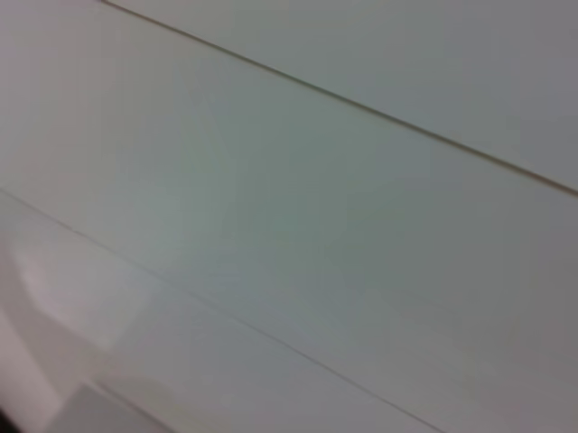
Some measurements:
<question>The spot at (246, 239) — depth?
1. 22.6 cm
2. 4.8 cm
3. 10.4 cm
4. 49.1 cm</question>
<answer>4</answer>
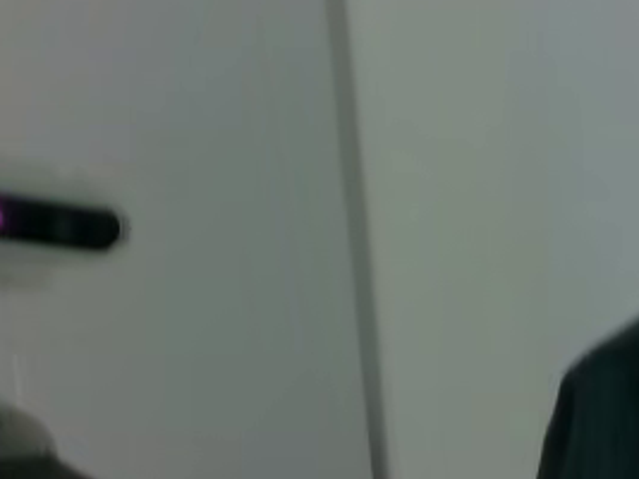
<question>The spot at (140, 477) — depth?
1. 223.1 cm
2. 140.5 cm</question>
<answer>2</answer>
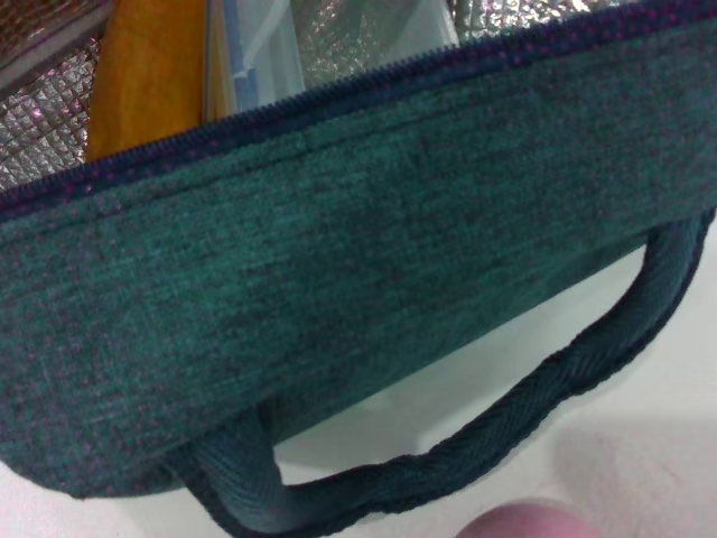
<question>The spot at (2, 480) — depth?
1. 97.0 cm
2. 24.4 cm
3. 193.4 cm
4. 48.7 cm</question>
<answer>2</answer>
